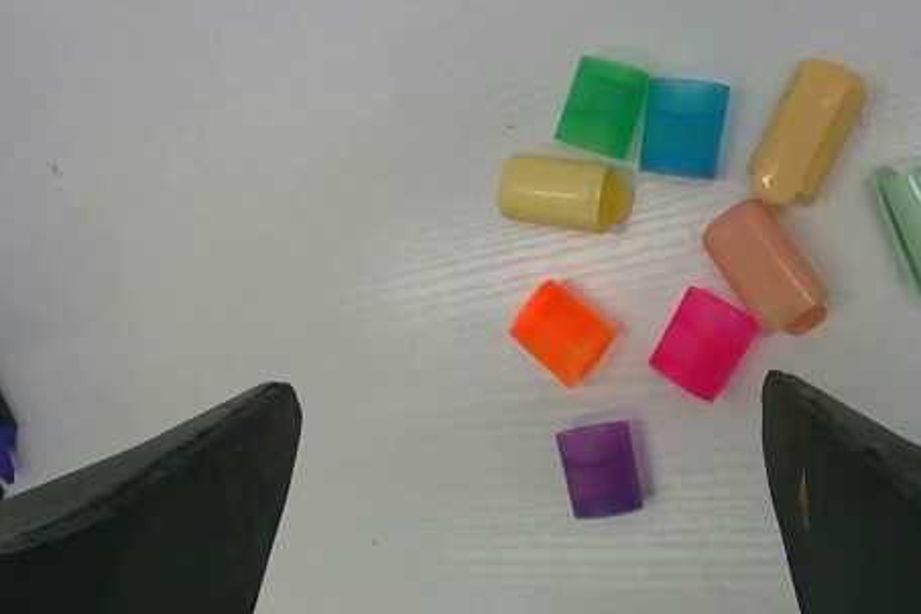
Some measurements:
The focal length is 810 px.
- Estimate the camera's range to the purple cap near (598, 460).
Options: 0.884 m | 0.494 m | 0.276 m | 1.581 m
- 0.276 m
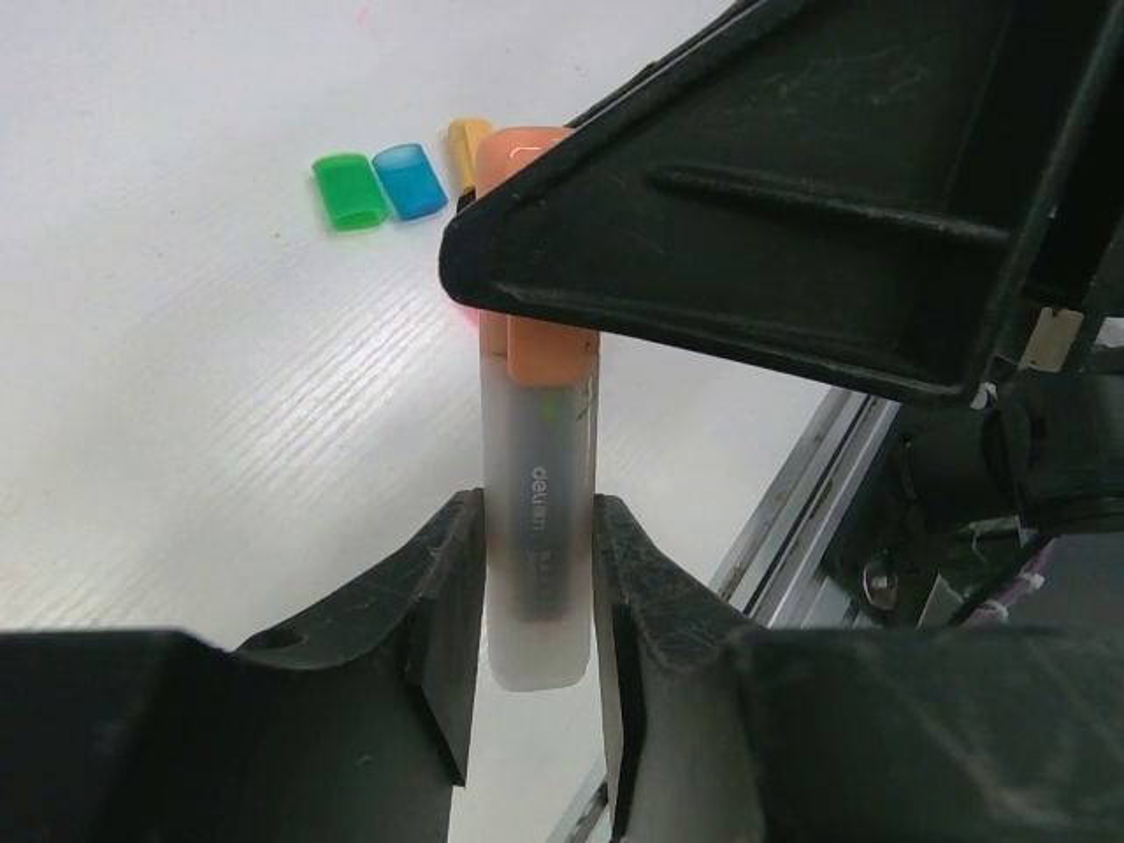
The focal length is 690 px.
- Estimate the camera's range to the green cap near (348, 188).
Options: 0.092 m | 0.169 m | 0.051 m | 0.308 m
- 0.308 m
